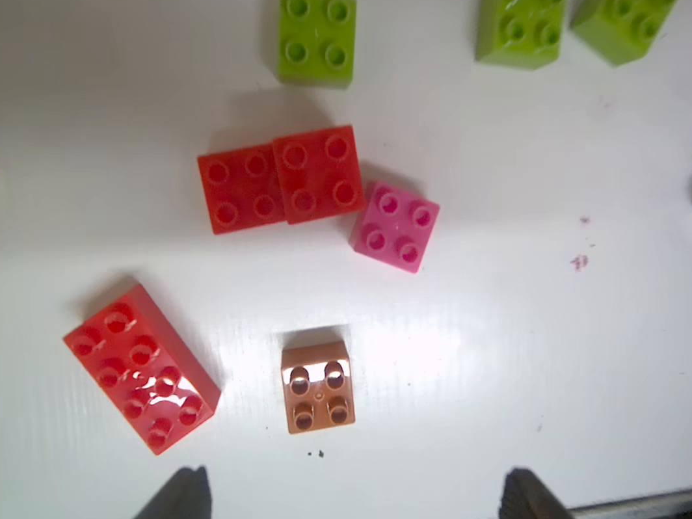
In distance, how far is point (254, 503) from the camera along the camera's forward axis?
223 mm

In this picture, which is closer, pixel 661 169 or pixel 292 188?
pixel 292 188

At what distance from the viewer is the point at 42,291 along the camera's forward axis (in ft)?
0.632

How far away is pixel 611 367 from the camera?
0.764ft

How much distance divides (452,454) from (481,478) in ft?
0.073

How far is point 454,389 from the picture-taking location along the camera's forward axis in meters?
0.224

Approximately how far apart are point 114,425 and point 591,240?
24.6cm

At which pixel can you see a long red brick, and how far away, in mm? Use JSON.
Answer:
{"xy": [140, 370], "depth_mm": 185}

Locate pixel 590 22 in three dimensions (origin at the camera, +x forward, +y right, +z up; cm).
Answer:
(18.5, 10.7, 9.7)

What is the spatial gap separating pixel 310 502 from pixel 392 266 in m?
0.121

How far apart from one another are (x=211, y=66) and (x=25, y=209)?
0.317ft

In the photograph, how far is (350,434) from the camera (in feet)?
0.728

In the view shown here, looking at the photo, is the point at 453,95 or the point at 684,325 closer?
the point at 453,95

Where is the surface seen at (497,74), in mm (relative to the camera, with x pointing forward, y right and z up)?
(197, 70, 80)

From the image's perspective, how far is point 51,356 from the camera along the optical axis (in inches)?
7.80

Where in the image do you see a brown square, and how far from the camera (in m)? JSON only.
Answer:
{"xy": [316, 389], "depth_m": 0.201}

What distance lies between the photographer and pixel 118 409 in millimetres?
186

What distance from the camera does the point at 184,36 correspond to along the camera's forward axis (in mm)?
180

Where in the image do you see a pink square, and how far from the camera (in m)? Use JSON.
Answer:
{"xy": [394, 225], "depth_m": 0.189}

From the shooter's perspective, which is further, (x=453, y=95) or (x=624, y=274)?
(x=624, y=274)
